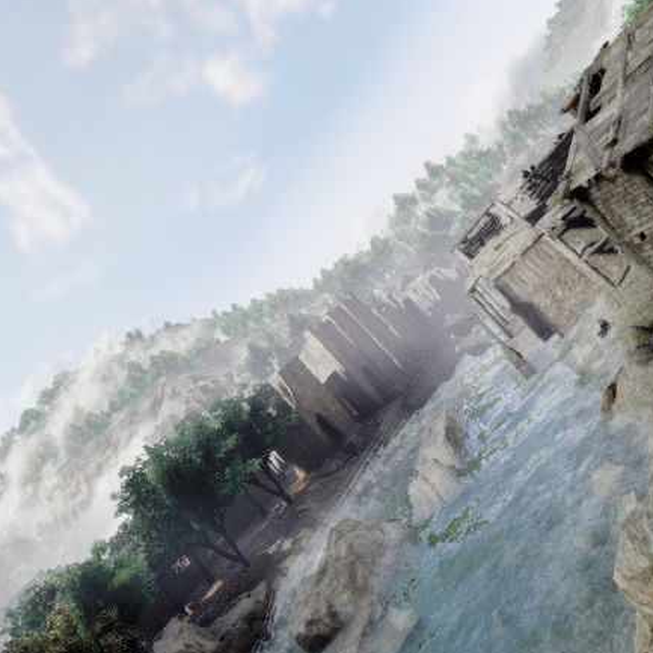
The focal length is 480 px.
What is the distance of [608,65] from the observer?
19785 millimetres

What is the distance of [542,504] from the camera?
2061 cm

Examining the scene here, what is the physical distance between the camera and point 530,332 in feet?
128

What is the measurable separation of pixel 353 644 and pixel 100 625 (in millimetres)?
16117

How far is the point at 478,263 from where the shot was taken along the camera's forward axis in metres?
37.2

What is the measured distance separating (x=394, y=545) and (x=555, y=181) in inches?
1206

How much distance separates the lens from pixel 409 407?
52998mm

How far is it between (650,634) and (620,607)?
4.41m

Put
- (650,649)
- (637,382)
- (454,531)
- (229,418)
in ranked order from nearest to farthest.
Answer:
1. (650,649)
2. (637,382)
3. (454,531)
4. (229,418)

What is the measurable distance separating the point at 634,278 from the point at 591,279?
382 cm

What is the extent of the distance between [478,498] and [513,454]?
9.51 ft

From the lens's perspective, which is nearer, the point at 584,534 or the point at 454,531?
the point at 584,534

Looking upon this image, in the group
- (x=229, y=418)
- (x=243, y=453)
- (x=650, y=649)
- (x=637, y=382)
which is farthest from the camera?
(x=229, y=418)

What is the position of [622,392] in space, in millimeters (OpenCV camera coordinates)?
(11089, 2381, 19721)

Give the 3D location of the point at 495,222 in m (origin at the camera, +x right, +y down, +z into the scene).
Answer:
(13.91, -8.87, 40.97)

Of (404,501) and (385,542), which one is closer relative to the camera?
(385,542)

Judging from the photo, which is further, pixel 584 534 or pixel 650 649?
pixel 584 534

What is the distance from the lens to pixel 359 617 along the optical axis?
20828 mm

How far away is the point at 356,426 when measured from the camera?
178ft

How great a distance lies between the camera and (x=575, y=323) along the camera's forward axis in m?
34.3

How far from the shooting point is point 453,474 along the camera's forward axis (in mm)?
28095

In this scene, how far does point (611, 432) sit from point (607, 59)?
15.0 meters

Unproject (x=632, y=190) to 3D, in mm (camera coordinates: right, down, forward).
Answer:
(11218, -5115, 18451)
